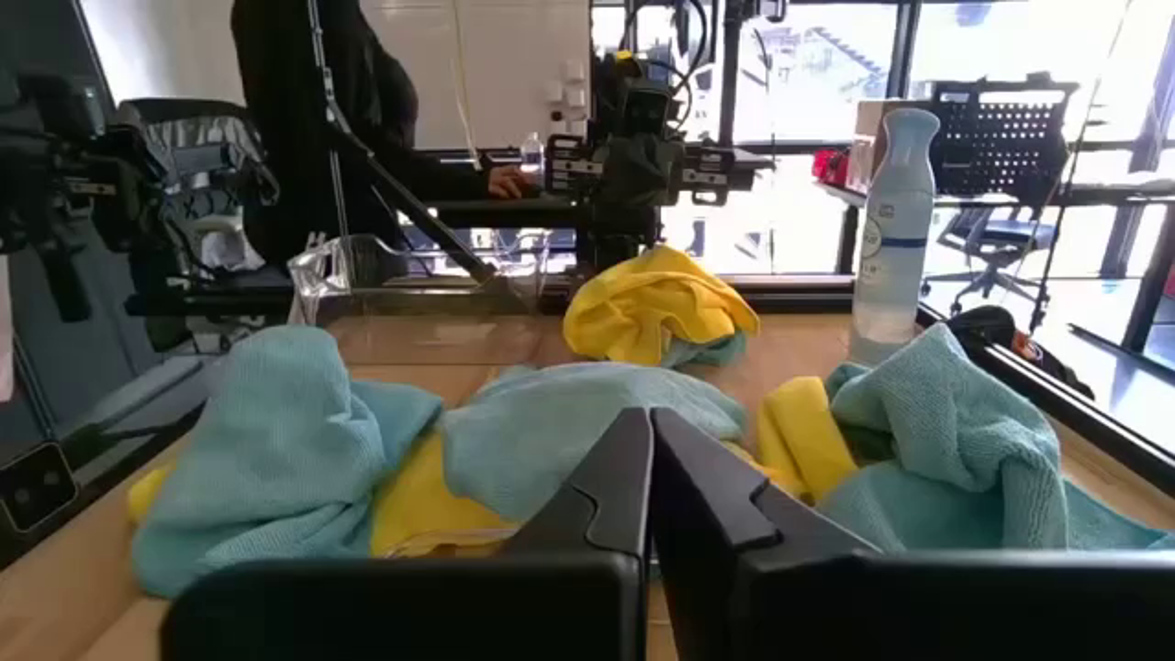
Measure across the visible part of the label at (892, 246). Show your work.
Physical size ≈ 8.5 cm
Edges: (888, 298), (896, 207)
Size in the image = sqrt((896 - 888)^2 + (298 - 207)^2) = 91 px
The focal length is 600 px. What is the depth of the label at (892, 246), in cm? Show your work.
Depth = focal length * physical size / size in the image = 600 * 8.5 / 91 = 56.0 cm
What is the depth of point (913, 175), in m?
0.531
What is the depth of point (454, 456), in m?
0.327
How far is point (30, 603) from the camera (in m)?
0.319
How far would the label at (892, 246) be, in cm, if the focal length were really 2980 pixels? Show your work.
Depth = focal length * physical size / size in the image = 2980 * 8.5 / 91 = 278.4 cm
